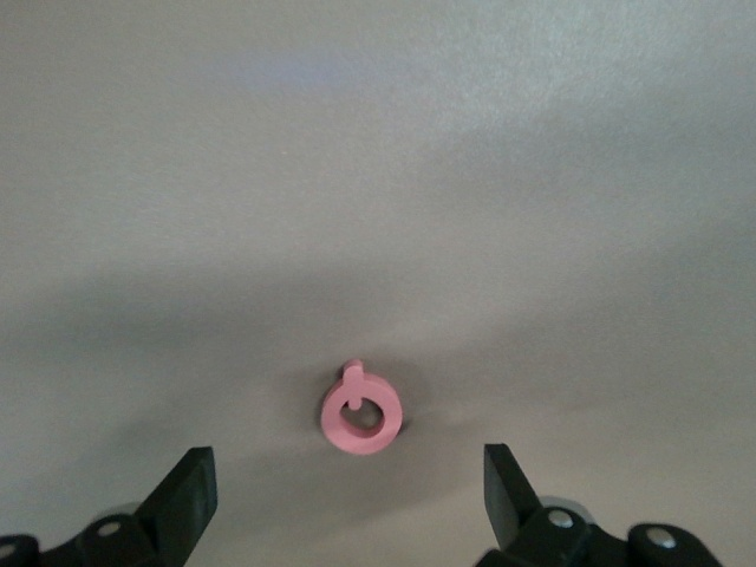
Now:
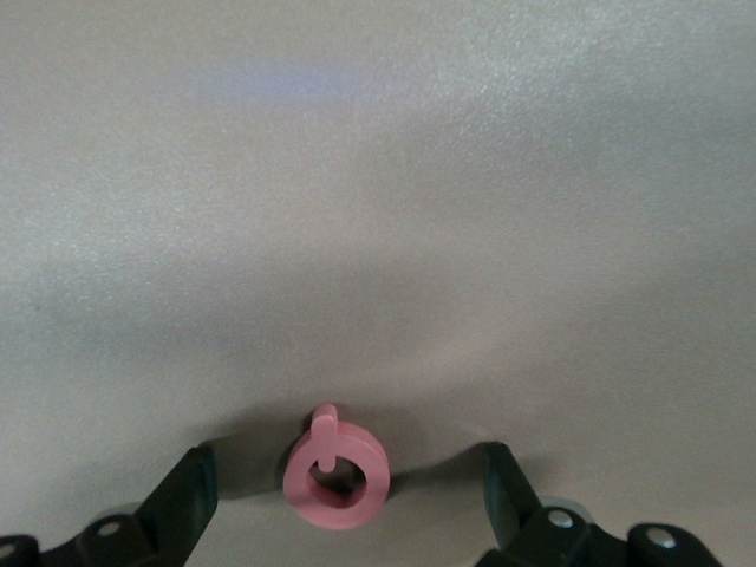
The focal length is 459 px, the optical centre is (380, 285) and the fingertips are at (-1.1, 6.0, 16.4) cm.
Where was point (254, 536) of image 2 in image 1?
[295, 462]
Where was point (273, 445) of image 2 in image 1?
[313, 390]
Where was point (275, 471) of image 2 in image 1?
[315, 410]
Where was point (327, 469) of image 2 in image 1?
[355, 408]
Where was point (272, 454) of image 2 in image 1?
[312, 397]
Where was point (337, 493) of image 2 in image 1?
[362, 425]
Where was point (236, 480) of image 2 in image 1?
[283, 418]
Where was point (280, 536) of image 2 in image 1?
[315, 462]
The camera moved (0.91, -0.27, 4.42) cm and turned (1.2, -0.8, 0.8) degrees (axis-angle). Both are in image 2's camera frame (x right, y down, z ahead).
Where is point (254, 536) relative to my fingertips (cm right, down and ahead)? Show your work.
In image 1: (295, 462)
Lens distortion: small
With the camera's turn undone = (295, 462) rotated by (-1.2, 0.8, -0.8) degrees = (303, 474)
Disparity in y = 474 - 536 = -62 px
Pixels from centre = 474 - 285 = 189 px
Depth = (focal length * move down - pixels from centre * move ahead) / disparity = (459 * (-0.27) - 189 * 4.42) / (-62) = (-123.93 - 835.38) / (-62) = -959.31 / (-62) = 15.5 cm
Right of the camera = (x - centre x) * depth / focal length = (254 - 380) * 15.5 / 459 = -4.3 cm
Down from the camera = (y - centre y) * depth / focal length = (536 - 285) * 15.5 / 459 = 8.5 cm
Offset = (right, down, depth) - fingertips = (-4.3, 8.5, 15.5) - (-1.1, 6.0, 16.4) = (-3.2, 2.5, -0.9) cm
Between the fingers? no
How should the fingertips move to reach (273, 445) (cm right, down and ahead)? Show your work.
In image 1: (313, 390)
Lens distortion: small
With the camera's turn undone = (313, 390) rotated by (-1.2, 0.8, -0.8) degrees = (321, 401)
Disparity in x = 321 - 273 = 48 px
Pixels from centre = 321 - 380 = -59 px
Depth = (focal length * move right - pixels from centre * move ahead) / disparity = (459 * 0.91 - (-59) * 4.42) / 48 = (417.69 - (-260.78)) / 48 = 678.47 / 48 = 14.1 cm
Right of the camera = (x - centre x) * depth / focal length = (273 - 380) * 14.1 / 459 = -3.3 cm
Down from the camera = (y - centre y) * depth / focal length = (445 - 285) * 14.1 / 459 = 4.9 cm
Offset = (right, down, depth) - fingertips = (-3.3, 4.9, 14.1) - (-1.1, 6.0, 16.4) = (-2.2, -1.1, -2.3) cm
Between the fingers? maybe
